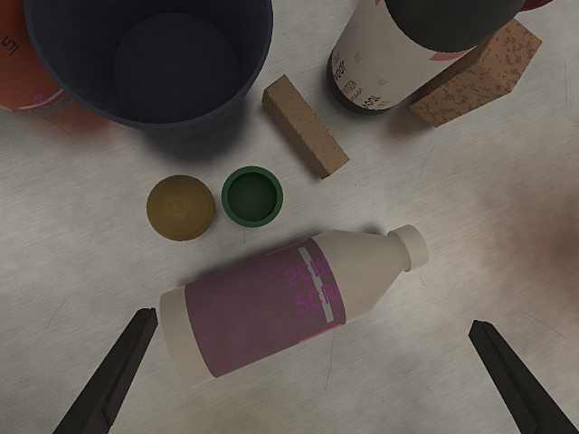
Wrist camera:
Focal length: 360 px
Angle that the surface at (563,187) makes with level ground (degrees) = 0
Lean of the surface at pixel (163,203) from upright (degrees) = 68
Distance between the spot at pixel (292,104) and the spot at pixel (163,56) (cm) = 10
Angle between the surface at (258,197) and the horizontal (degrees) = 0
